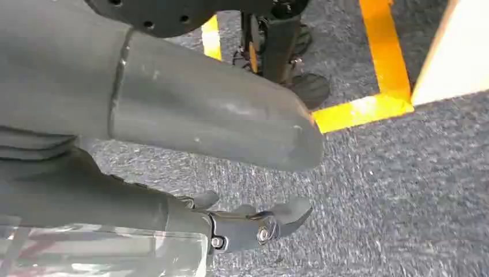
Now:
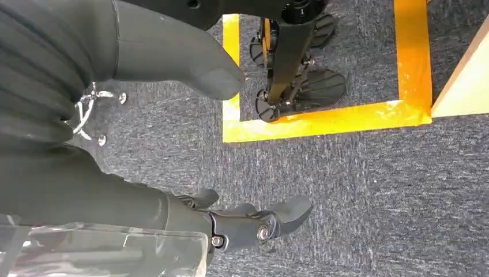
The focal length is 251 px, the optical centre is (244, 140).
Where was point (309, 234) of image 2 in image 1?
[315, 236]
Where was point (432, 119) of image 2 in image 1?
[414, 107]
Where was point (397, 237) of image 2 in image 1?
[401, 224]
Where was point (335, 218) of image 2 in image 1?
[338, 215]
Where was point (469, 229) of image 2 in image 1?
[466, 205]
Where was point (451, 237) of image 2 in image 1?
[452, 216]
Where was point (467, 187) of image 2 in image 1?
[457, 166]
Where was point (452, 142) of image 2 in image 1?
[435, 126]
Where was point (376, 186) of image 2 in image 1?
[373, 178]
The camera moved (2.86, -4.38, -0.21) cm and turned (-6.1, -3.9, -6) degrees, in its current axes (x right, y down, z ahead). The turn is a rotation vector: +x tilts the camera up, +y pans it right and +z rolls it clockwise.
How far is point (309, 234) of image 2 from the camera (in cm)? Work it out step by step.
Match in image 1: (315, 236)
Lens distortion: small
Without the rotation = (315, 236) rotated by (6.1, 3.9, 6) degrees = (322, 216)
Disparity in y = 216 - 234 = -18 px
Pixels from centre = 216 - 140 = 76 px
Depth = (focal length × move down - pixels from centre × move ahead) / disparity = (251 × (-4.38) - 76 × (-0.21)) / (-18) = (-1099.38 - (-15.96)) / (-18) = -1083.42 / (-18) = 60.2 cm
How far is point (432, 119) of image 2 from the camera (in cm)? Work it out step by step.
Match in image 1: (414, 107)
Lens distortion: small
Without the rotation = (414, 107) rotated by (6.1, 3.9, 6) degrees = (448, 97)
Disparity in y = 97 - 119 = -22 px
Pixels from centre = 97 - 140 = -43 px
Depth = (focal length × move down - pixels from centre × move ahead) / disparity = (251 × (-4.38) - (-43) × (-0.21)) / (-22) = (-1099.38 - 9.03) / (-22) = -1108.41 / (-22) = 50.4 cm
